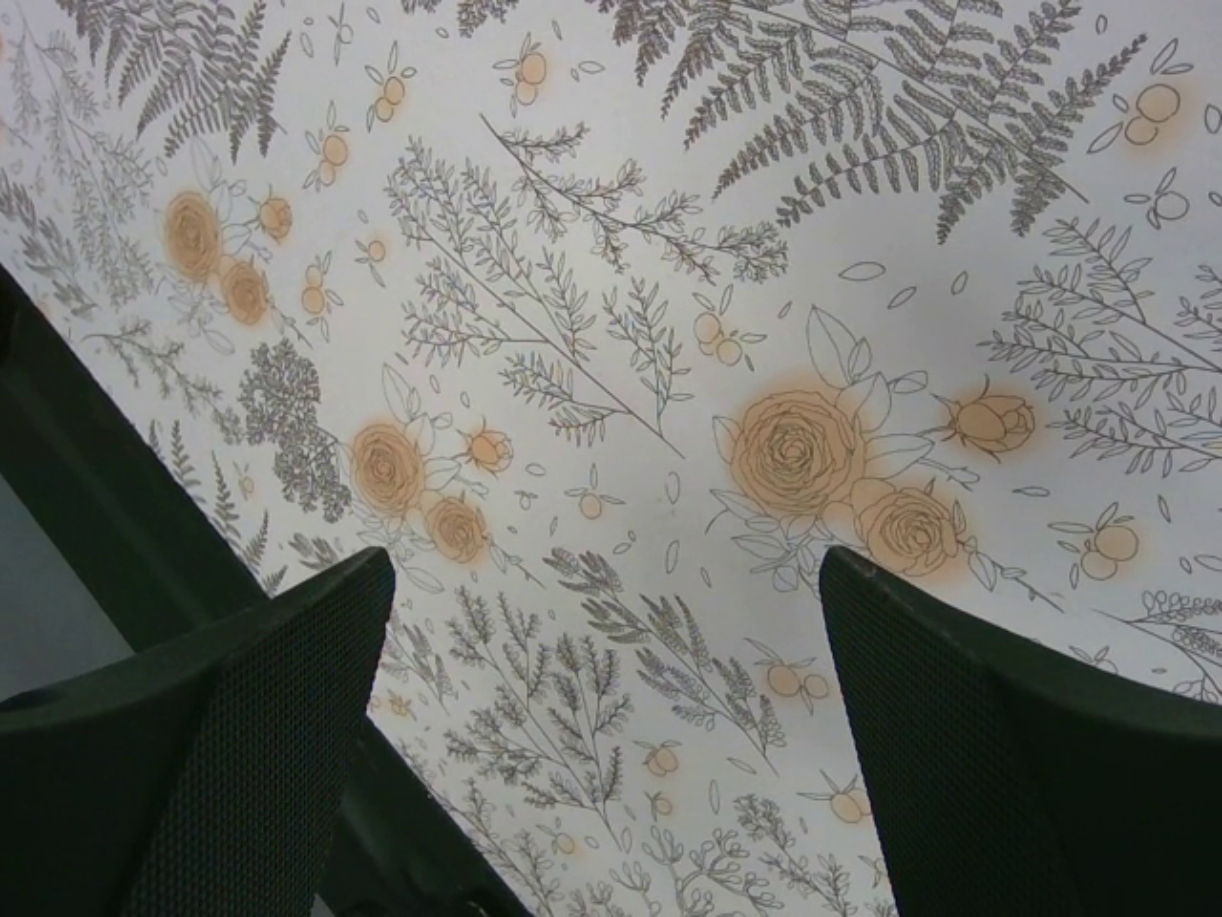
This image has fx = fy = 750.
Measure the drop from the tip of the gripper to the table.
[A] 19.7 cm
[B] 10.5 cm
B
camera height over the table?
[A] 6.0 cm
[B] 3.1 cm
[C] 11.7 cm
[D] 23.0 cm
D
